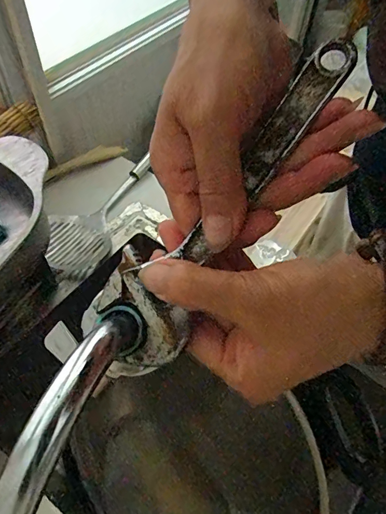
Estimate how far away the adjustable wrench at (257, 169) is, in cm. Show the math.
Opposite edges: (330, 41), (131, 366)
True size parallel to the image plane ≈ 19.3 cm
Size in pixels = sqrt((330 - 131)^2 + (366 - 41)^2) = 381 px
Focal length ≈ 400 px
Distance = focal length * true size / size in pixels = 400 * 19.3 / 381 = 20.3 cm
